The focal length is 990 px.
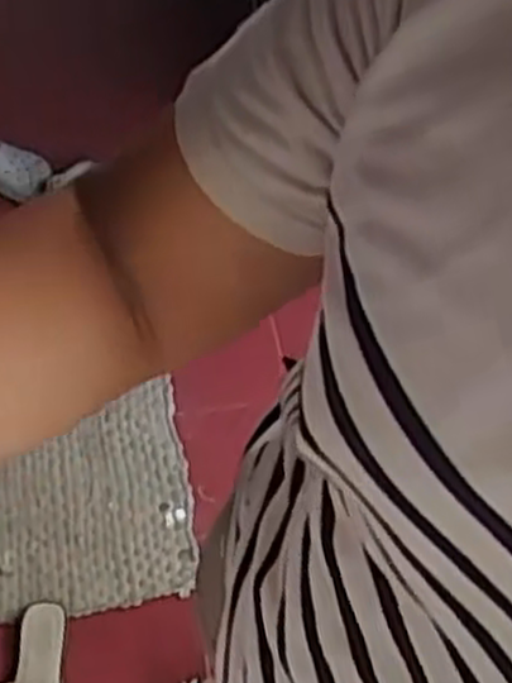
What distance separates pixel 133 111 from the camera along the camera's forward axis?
2.010m

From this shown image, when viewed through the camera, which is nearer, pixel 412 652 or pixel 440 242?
pixel 440 242

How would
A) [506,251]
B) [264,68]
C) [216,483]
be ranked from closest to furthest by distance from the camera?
1. [506,251]
2. [264,68]
3. [216,483]

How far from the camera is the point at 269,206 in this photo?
347mm

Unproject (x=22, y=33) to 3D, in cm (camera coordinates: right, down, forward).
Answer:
(-45.3, -59.6, 186.3)

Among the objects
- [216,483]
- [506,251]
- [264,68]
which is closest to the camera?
[506,251]

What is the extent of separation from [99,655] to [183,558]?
18.0 centimetres

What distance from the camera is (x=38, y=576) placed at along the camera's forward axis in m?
1.449

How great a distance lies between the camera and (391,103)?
27.7cm

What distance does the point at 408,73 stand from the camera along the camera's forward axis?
0.270 m

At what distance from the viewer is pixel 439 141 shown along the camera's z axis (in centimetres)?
26.4

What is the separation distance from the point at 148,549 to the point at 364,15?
1.276 meters

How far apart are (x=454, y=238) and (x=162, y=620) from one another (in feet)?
4.137

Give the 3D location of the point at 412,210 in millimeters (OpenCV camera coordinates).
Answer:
(43, -36, 271)

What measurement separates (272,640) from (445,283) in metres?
0.213

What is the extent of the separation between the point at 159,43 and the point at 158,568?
1042 millimetres

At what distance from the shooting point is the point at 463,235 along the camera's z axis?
0.261 metres

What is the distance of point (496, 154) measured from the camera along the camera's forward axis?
0.251 m

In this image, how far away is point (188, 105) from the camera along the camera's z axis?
1.206ft

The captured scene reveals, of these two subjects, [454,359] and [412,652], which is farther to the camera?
[412,652]

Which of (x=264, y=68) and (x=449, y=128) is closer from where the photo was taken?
(x=449, y=128)

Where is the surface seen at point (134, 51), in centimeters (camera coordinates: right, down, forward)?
(-24.3, -58.3, 194.4)

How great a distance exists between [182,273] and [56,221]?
6.0 cm
